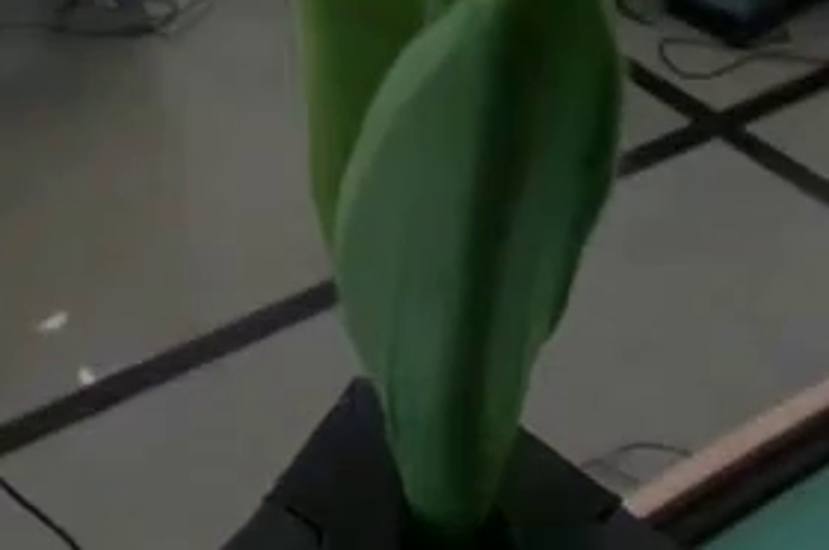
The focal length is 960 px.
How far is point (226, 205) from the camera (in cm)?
216.0
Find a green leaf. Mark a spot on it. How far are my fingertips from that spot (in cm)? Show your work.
Where the fingertips would meet: at (427, 433), depth ≈ 11.0 cm
Green leaf: at (481, 172), depth ≈ 6.9 cm
Ahead = object depth - fingertip depth = 6.9 - 11.0 = -4.1 cm
Right of the fingertips ≈ 0.0 cm
Down from the fingertips ≈ -2.6 cm
Total distance = sqrt(ahead^2 + right^2 + down^2) = sqrt((-4.1)^2 + 0.0^2 + (-2.6)^2) = 4.9 cm
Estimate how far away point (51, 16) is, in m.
2.89
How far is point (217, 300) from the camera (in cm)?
193.9
